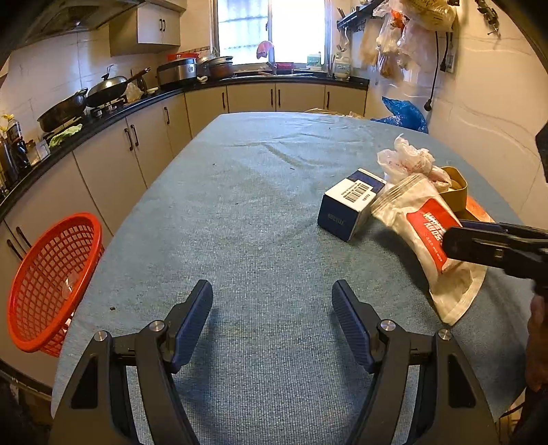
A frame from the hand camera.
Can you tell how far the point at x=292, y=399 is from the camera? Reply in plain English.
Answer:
Roughly 3.4 in.
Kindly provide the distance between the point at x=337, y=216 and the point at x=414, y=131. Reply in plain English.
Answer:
Just about 23.9 in.
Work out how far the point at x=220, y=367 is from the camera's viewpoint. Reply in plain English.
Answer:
Somewhere near 3.9 in.
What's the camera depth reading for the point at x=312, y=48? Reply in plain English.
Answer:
I'd estimate 57.5 in.
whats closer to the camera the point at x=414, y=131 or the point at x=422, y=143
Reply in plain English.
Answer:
The nearer one is the point at x=422, y=143.
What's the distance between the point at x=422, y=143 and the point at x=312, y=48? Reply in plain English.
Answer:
Looks like 72.4 in.
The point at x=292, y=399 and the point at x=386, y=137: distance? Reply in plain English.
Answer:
20.5 in or so.
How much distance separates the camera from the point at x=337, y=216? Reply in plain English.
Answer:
6.7 in from the camera.
